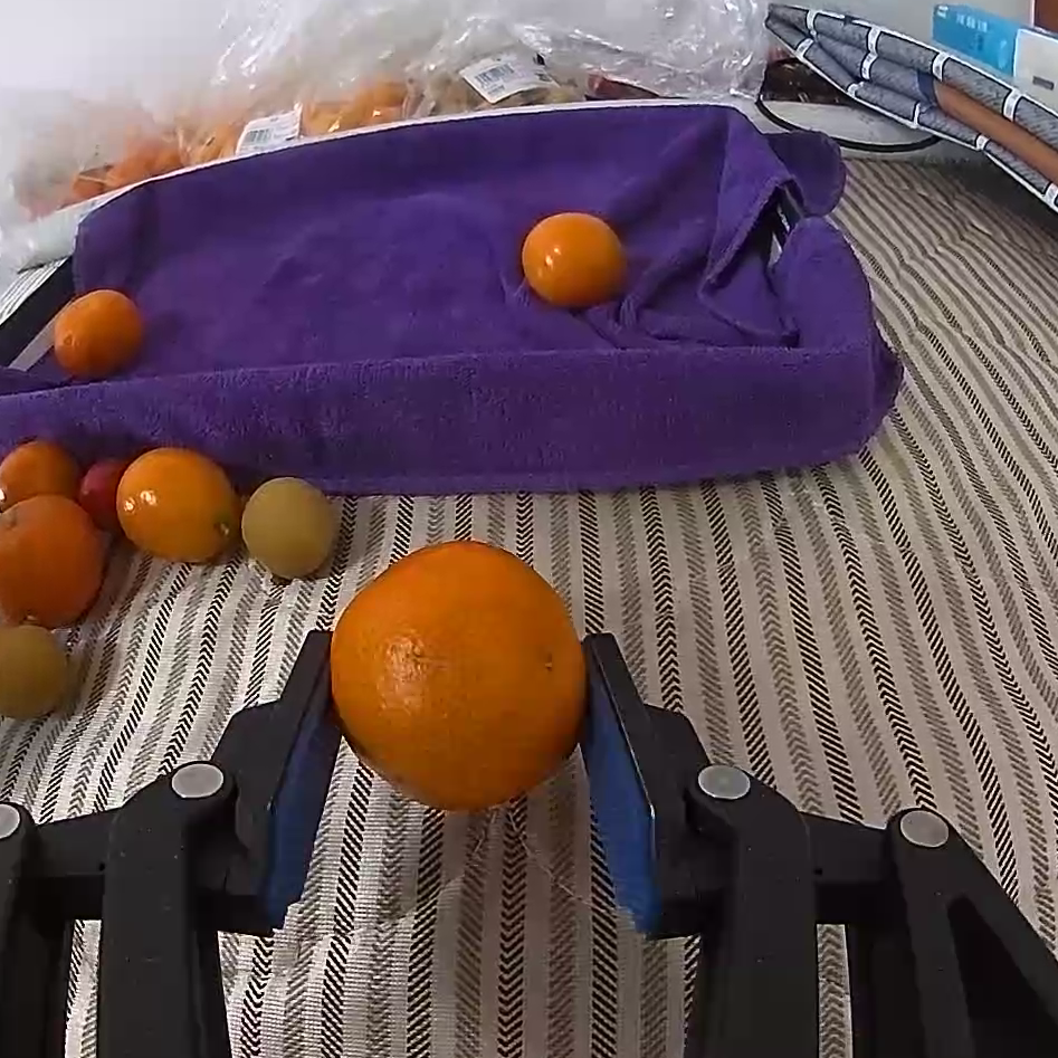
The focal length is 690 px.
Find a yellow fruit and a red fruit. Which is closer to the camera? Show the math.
Yellow fruit: at (288, 518), depth ≈ 16.4 cm
Red fruit: at (96, 494), depth ≈ 18.5 cm
Depths: 16.4 < 18.5
Closer: yellow fruit
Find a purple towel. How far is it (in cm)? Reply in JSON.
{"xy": [344, 322], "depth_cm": 24.7}
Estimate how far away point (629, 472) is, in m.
0.164
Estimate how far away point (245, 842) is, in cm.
6.9
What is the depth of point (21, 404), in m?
0.201
